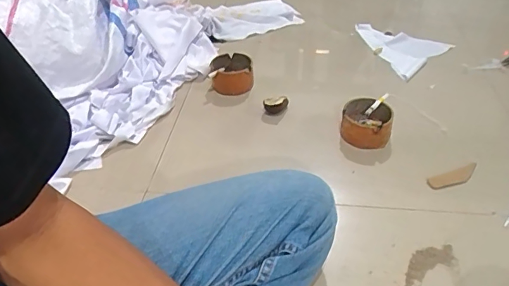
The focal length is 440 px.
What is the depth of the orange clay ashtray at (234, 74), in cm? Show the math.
Endpoints: (209, 75), (253, 75)
Real span ≈ 8.9 cm
Span in the image = 253 − 209 = 44 px
Distance = focal length × real span ÷ span in the image = 440 × 8.9 ÷ 44 = 89.0 cm
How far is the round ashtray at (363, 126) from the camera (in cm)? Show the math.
Endpoints: (340, 123), (393, 122)
Real span ≈ 9.0 cm
Span in the image = √((393 − 340)² + (123 − 122)²) = 53 px
Distance = focal length × real span ÷ span in the image = 440 × 9.0 ÷ 53 = 74.7 cm
